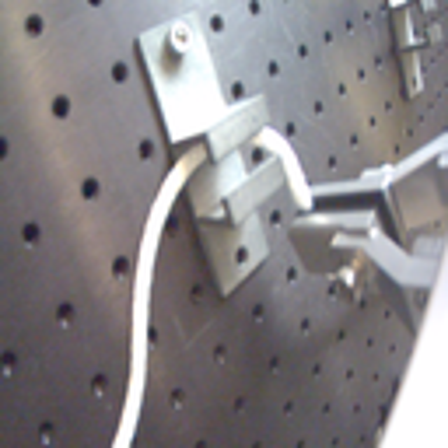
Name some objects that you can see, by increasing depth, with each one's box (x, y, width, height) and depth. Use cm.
- silver metal bracket: [140, 14, 144, 284], 12.5 cm
- silver metal bolt: [168, 21, 24, 35], 13.8 cm
- silver metal bracket: [388, 0, 53, 98], 24.0 cm

